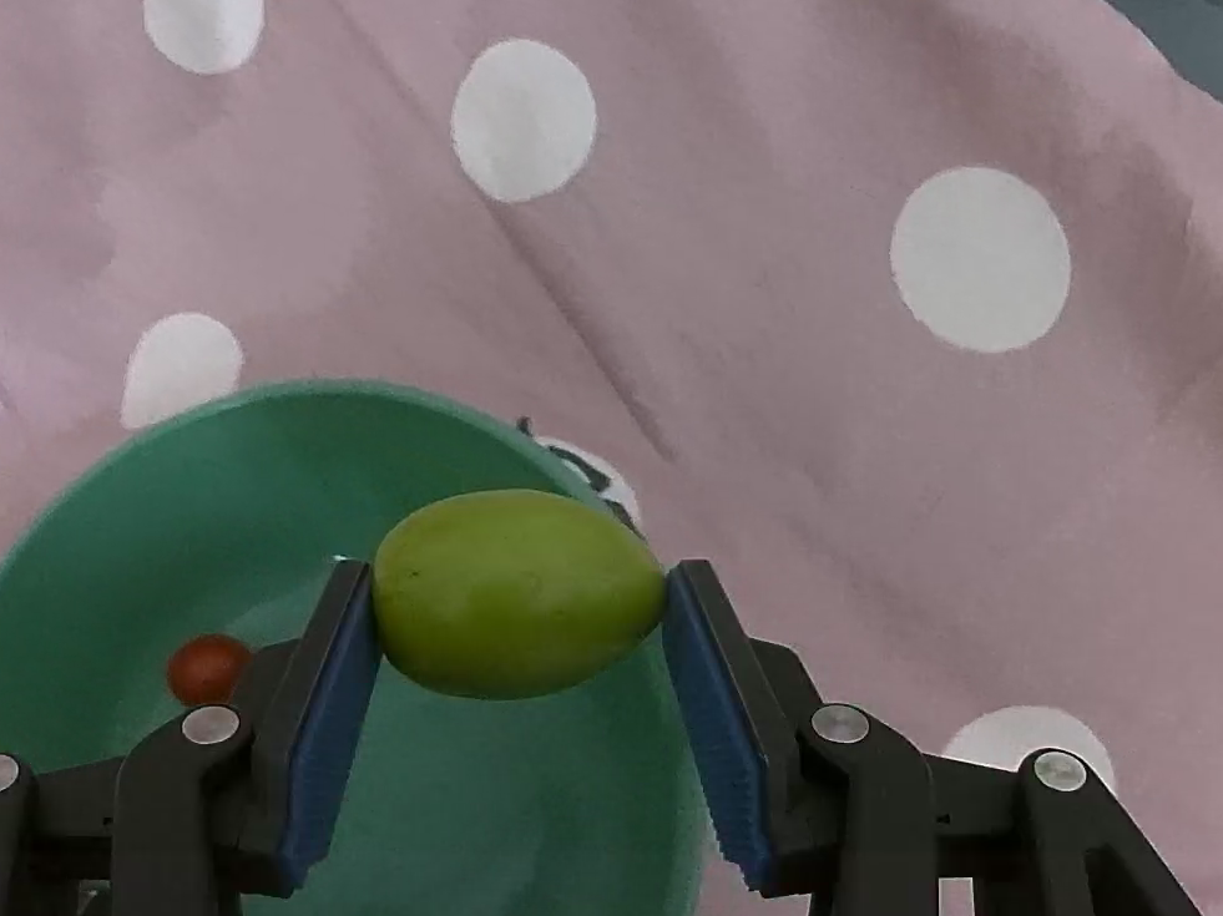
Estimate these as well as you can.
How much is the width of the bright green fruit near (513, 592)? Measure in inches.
1
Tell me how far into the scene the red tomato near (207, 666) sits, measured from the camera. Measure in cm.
21
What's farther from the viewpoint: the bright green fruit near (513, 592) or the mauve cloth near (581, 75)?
mauve cloth
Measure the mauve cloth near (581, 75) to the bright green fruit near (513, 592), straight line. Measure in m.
0.25
